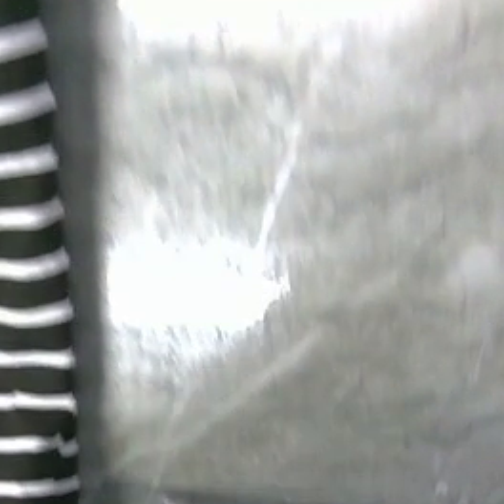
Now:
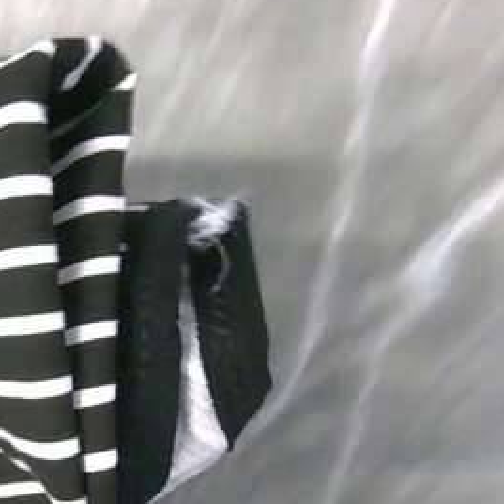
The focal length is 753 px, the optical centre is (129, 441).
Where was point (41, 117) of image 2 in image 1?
out of view
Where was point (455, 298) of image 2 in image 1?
out of view
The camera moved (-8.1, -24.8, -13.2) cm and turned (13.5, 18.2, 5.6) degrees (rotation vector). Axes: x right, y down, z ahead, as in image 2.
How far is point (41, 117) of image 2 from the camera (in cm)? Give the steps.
Match in image 1: out of view, so can't triangulate
Depth ≈ 14.2 cm
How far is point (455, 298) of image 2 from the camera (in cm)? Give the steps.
Match in image 1: out of view, so can't triangulate
Depth ≈ 20.8 cm
